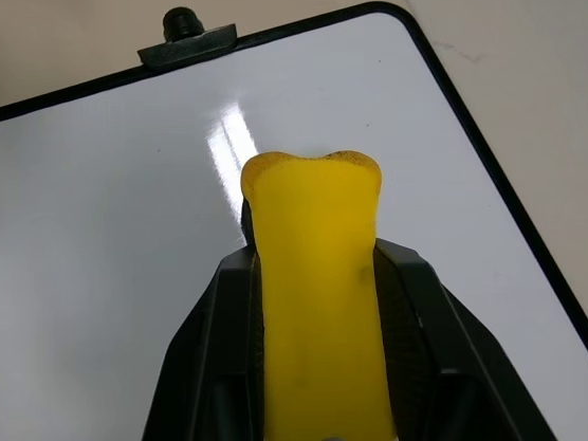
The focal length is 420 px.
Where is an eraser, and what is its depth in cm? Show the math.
Position in the image: (317, 317)
Opposite edges: (310, 157), (326, 439)
Apparent size = √((326 − 310)² + (439 − 157)²) = 282 px
True size ≈ 6.1 cm
Distance = focal length × true size ÷ apparent size = 420 × 6.1 ÷ 282 = 9.1 cm
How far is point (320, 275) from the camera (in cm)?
9.1
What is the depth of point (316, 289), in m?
0.09
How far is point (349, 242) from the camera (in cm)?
9.4
